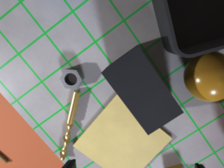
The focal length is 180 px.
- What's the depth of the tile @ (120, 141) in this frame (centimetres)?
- around 26.7 centimetres
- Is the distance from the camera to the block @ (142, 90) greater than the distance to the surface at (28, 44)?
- no
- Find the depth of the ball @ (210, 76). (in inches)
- around 6.9 inches
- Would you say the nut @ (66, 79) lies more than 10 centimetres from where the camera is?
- yes
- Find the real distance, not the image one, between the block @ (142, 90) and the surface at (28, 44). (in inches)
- around 6.6 inches
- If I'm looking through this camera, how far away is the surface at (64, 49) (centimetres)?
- around 24.8 centimetres
